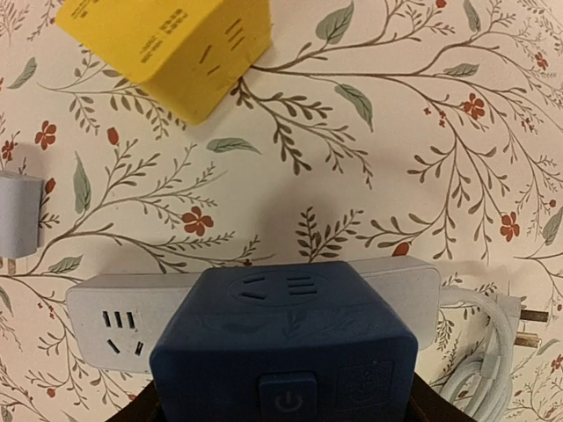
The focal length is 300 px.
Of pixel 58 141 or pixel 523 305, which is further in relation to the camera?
pixel 523 305

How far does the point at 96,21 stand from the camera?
2.81 inches

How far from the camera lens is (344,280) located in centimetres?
8.7

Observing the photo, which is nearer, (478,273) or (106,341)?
(106,341)

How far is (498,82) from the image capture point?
141mm

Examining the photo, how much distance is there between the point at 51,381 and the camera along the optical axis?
0.460ft

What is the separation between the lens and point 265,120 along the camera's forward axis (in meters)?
0.136

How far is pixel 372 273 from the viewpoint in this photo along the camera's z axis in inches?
4.68

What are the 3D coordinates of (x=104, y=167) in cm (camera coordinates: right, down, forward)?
(-9.1, -2.1, 13.3)

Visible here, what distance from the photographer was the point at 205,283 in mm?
88

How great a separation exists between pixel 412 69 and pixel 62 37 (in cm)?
20.2

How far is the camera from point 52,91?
0.418 ft

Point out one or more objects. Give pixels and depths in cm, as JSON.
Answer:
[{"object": "blue cube plug", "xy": [281, 343], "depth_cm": 5.5}, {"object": "yellow cube plug", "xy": [167, 44], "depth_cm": 7.3}, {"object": "white strip", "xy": [106, 321], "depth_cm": 11.2}]

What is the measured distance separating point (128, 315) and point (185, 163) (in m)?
0.074

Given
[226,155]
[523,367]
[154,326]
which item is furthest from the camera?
[523,367]

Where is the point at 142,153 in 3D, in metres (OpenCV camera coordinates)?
(-0.069, -0.027, 0.134)

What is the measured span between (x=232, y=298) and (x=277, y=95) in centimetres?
9.8

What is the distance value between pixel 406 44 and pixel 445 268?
12.5 centimetres
